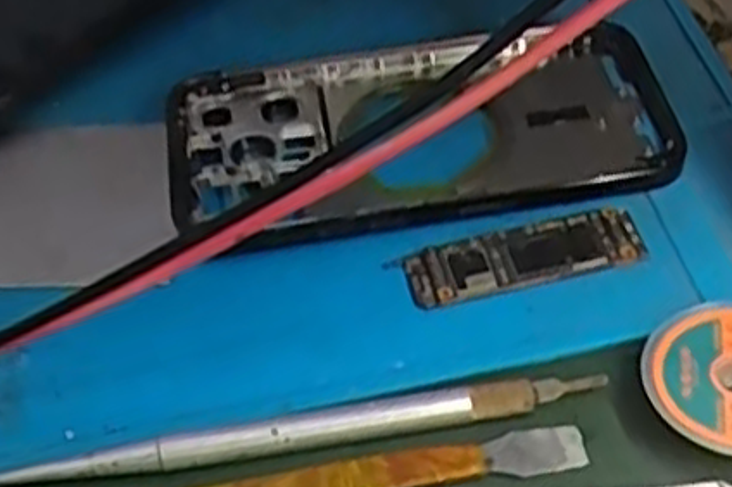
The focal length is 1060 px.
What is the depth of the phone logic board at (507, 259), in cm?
28.1
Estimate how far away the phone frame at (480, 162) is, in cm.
30.6
